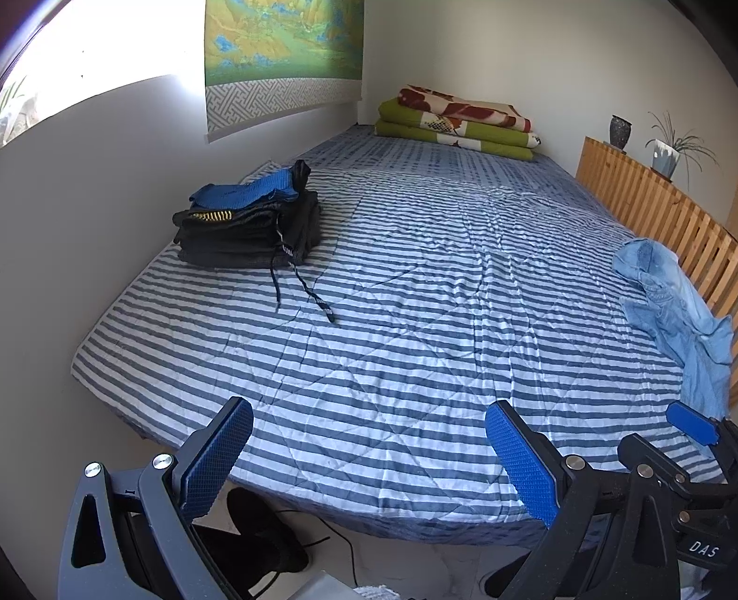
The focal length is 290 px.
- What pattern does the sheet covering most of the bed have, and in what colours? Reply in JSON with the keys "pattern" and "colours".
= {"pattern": "stripes", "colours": ["white", "dark blue-grey"]}
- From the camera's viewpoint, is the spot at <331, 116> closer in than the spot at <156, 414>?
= no
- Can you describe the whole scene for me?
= A large bed stands in a pale-walled room, with a stack of dark folded clothes on its left and folded green and red-brown bedding at the far end. A light blue denim garment lies on the right near a wooden slatted panel, and a colourful hanging covers part of the left wall beside a bright window. Black gripper jaws with blue pads reach in from the bottom of the view.
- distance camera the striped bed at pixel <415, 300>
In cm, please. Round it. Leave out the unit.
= 47
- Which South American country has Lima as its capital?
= Peru
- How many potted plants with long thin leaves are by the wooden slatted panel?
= There is one potted plant with long thin leaves there.
